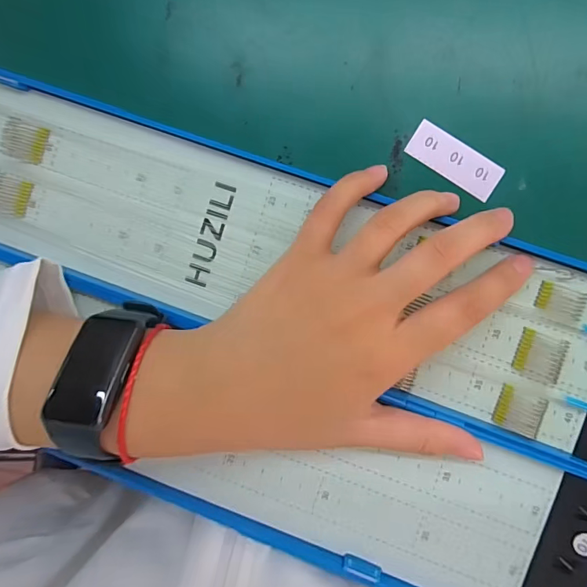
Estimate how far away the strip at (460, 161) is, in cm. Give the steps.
Endpoints: (413, 133), (496, 187)
True size ~ 4.7 cm
Size in the image = sqrt((496 - 413)**2 + (187 - 133)**2) = 99 px
Focal length ~ 420 px
Distance = focal length * true size / size in the image = 420 * 4.7 / 99 = 19.9 cm
